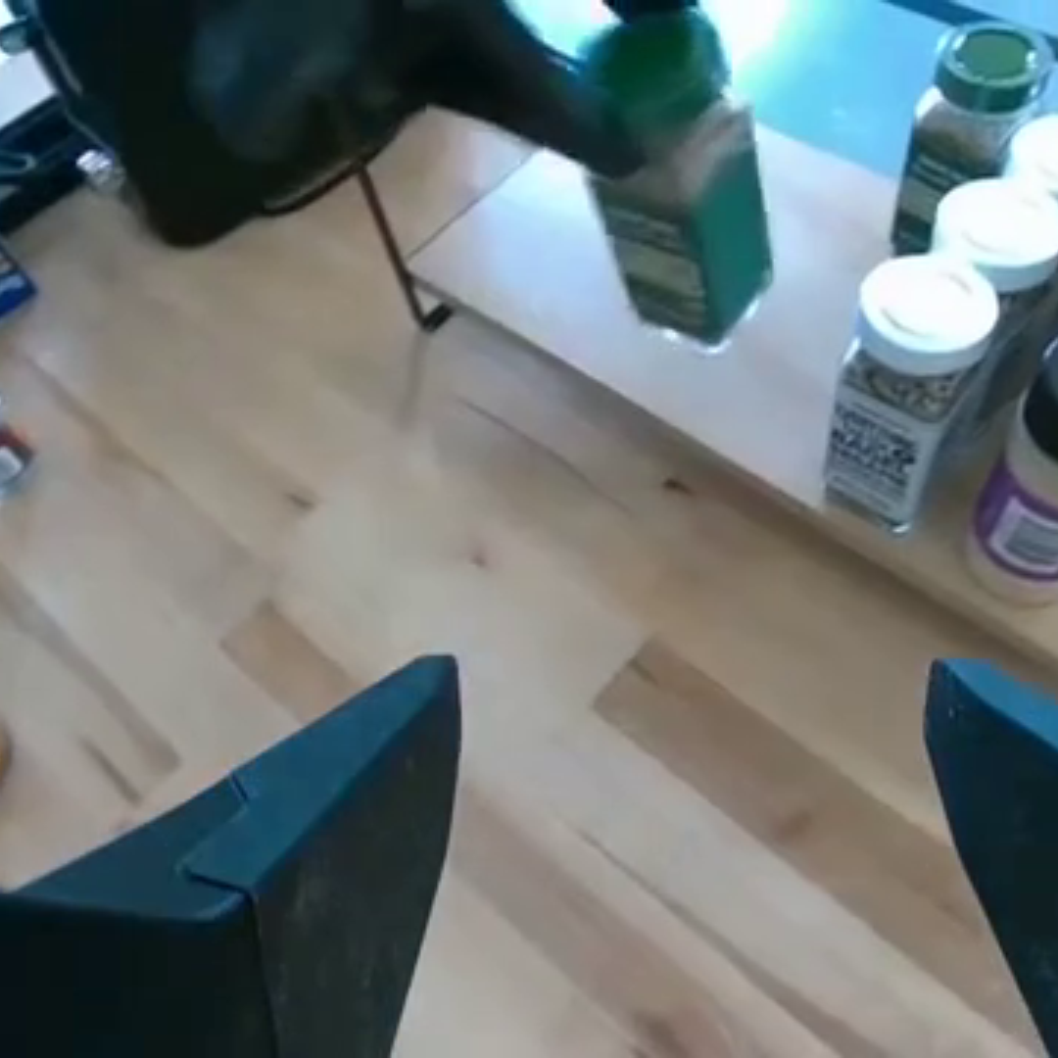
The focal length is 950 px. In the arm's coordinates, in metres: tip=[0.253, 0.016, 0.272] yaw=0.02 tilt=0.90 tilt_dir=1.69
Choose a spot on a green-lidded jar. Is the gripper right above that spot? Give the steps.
Green-lidded jar: pixel (686, 210)
Going straight down, the gripper lands at: (722, 971)
Offset right in the image ~ 0.001 m
Offset up in the image ~ 0.198 m
Image right, in the arm's axes = (cos(yaw), sin(yaw)) = (cos(0.02), sin(0.02)) = (1.000, 0.020)
Image up, in the arm's axes = (-sin(yaw), cos(yaw)) = (-0.020, 1.000)
Move = offset right * image right + offset up * image up = 0.001 * (1.000, 0.020) + 0.198 * (-0.020, 1.000) = (-0.003, 0.198) m
Target = tip + move = (0.253, 0.016) + (-0.003, 0.198) = (0.250, 0.214) m
Length of the move = sqrt((-0.003)**2 + 0.198**2) = 0.198 m
Lined up (within 0.02 m)? 0.198 >= 0.02, so no
